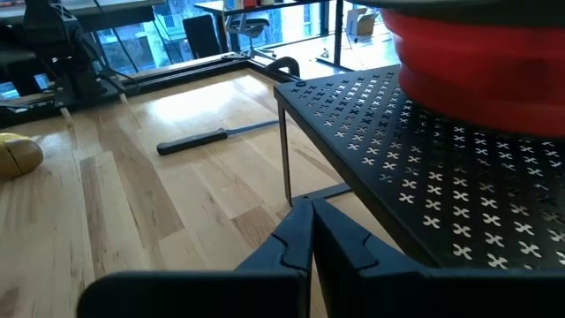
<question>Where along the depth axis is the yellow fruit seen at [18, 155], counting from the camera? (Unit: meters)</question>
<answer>0.384</answer>
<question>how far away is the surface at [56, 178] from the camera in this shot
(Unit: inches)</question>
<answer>15.3</answer>
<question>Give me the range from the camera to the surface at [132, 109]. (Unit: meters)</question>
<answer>0.574</answer>
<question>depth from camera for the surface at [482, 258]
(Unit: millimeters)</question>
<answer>105</answer>
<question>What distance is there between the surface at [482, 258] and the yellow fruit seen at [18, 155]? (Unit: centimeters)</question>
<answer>52.3</answer>
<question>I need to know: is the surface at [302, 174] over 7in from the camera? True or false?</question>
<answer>True</answer>
